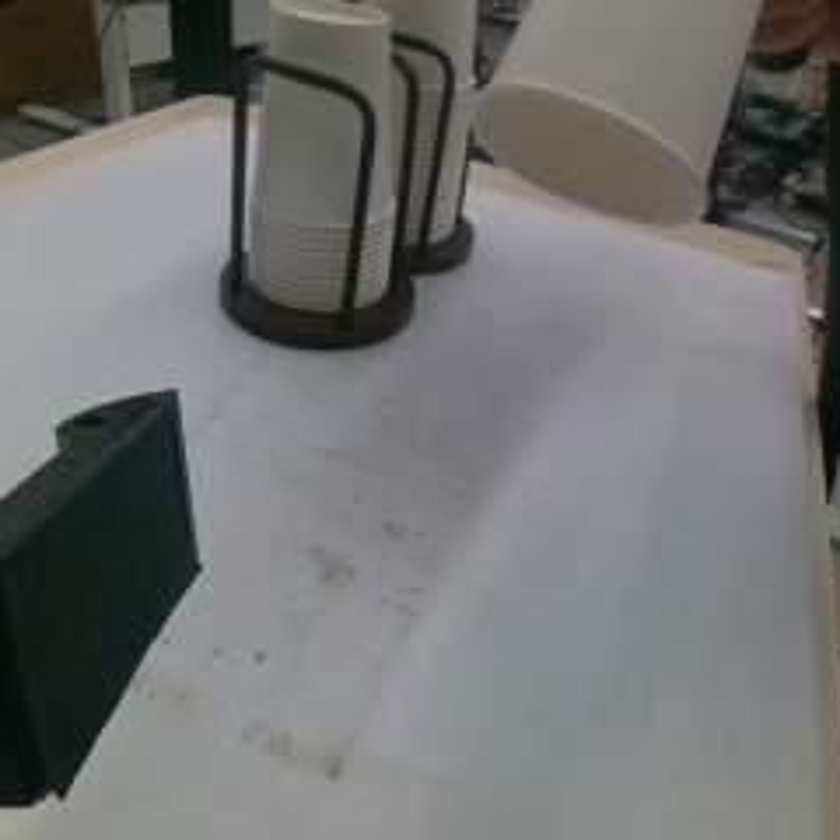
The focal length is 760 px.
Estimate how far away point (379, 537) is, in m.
0.29
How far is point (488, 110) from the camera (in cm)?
20.1
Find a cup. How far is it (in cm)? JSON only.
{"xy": [603, 103], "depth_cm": 18.2}
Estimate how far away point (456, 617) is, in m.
0.26
